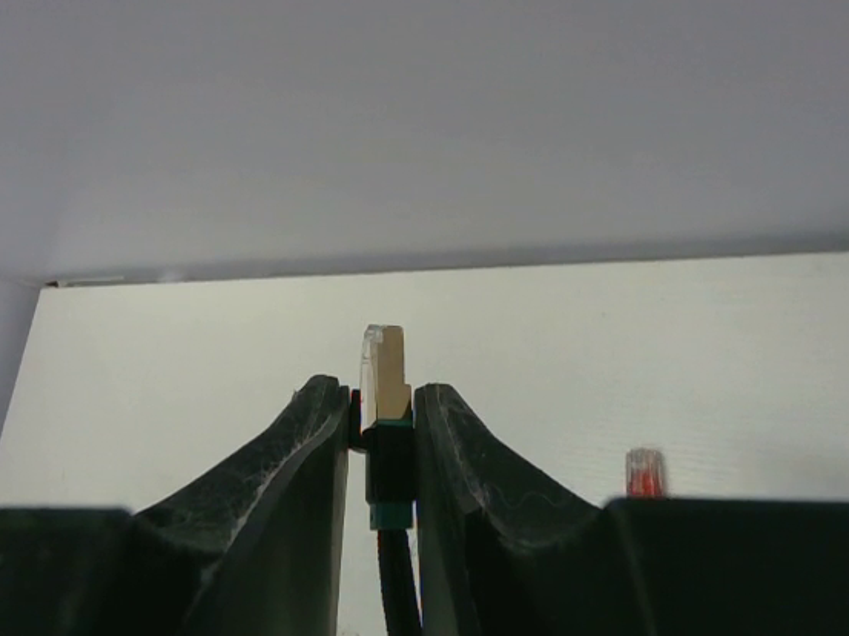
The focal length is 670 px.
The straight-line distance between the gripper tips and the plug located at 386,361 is 8 mm.
